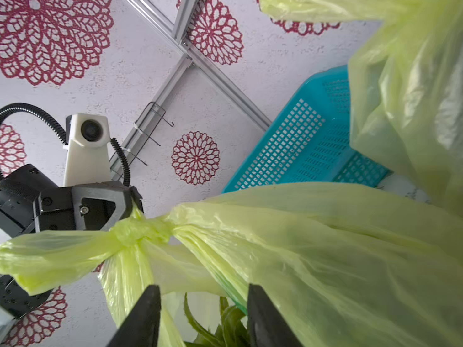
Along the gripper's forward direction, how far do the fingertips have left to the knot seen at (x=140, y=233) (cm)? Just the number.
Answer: 4.8
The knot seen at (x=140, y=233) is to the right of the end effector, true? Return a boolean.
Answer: false
